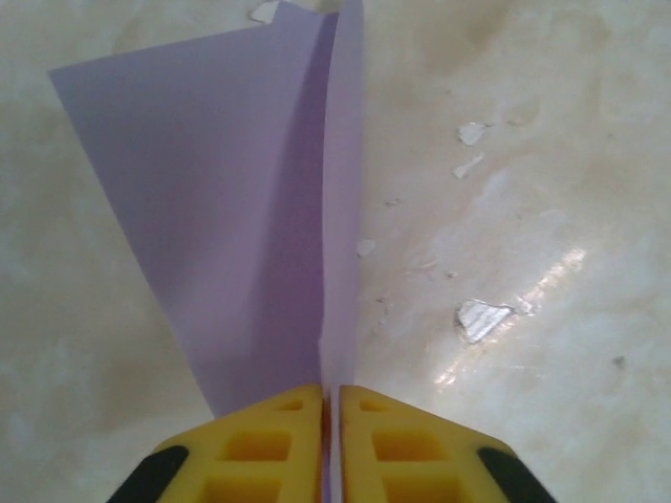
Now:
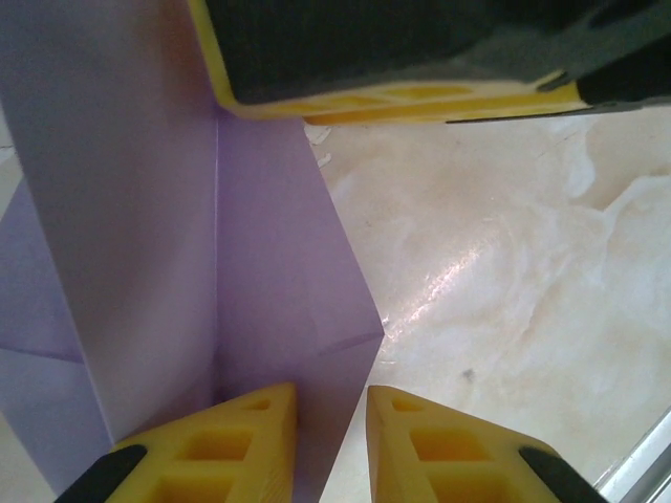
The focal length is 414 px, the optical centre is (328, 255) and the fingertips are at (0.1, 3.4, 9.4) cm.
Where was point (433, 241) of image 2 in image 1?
[585, 231]
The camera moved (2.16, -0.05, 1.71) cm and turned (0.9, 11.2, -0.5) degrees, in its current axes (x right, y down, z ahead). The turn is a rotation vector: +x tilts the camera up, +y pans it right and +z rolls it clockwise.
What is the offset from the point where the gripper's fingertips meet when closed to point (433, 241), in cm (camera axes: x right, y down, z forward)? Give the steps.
In image 1: (585, 231)
Lens distortion: small
Without the rotation = (585, 231) rotated by (-0.9, -11.2, 0.5) degrees = (484, 241)
Parallax in x = 484 - 433 = 51 px
Pixels from centre = 484 - 328 = 156 px
Depth = (focal length * move right - pixels from centre * move ahead) / parallax = (414 * 2.16 - 156 * 1.71) / 51 = (894.24 - 266.76) / 51 = 627.48 / 51 = 12.3 cm
Right of the camera = (x - centre x) * depth / focal length = (433 - 328) * 12.3 / 414 = 3.1 cm
Down from the camera = (y - centre y) * depth / focal length = (241 - 255) * 12.3 / 414 = -0.4 cm
Offset = (right, down, depth) - fingertips = (3.1, -0.4, 12.3) - (0.1, 3.4, 9.4) = (3.0, -3.8, 2.9) cm
If I closed now, would that point be between the fingertips? no
